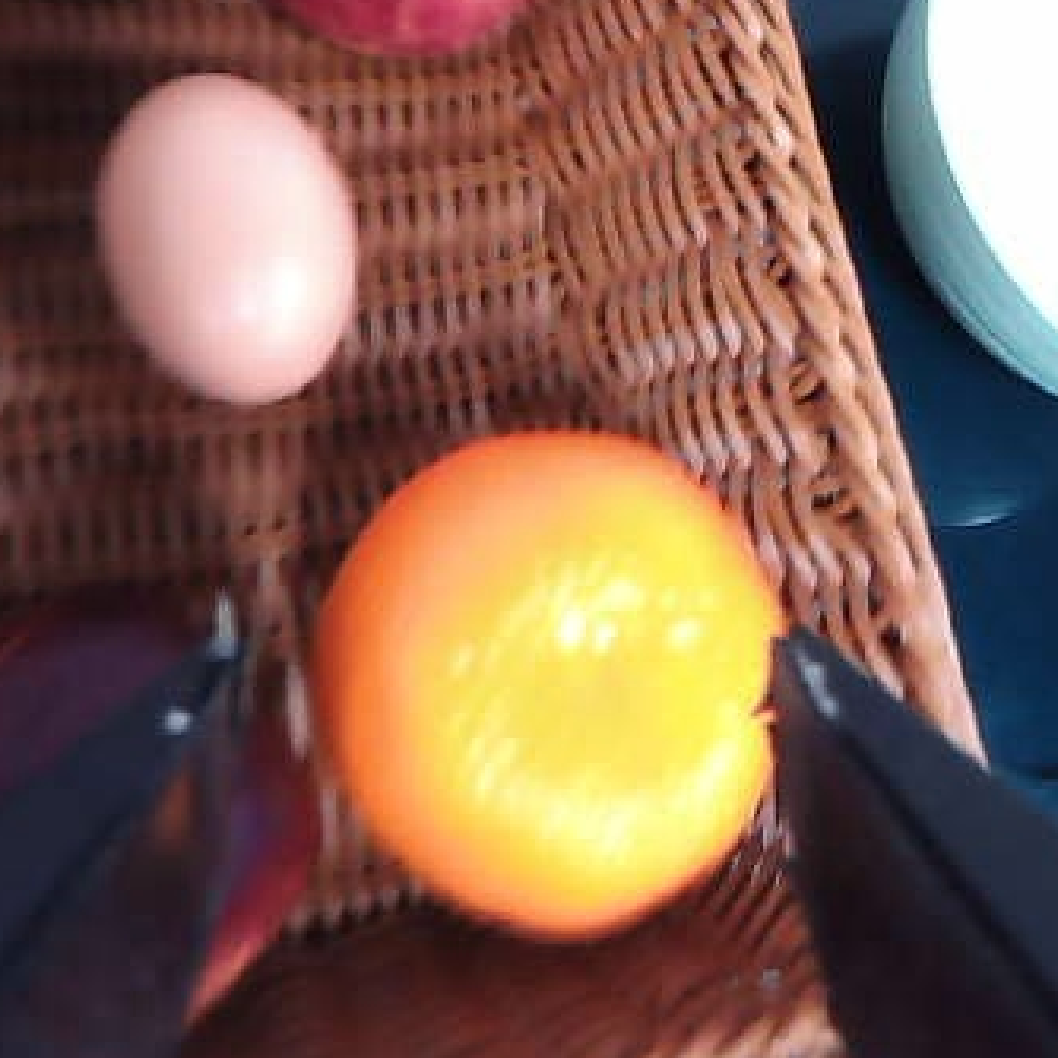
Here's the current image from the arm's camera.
[request] Compute the norm of the vector from the egg seen at 226,235 to the orange seen at 552,619. [cm] Reply in plain English.
[reply] Roughly 8.4 cm in a straight line.
[request] Does a 2 cm opening suffice to grasp the egg seen at 226,235 across its width? True or false?
[reply] False.
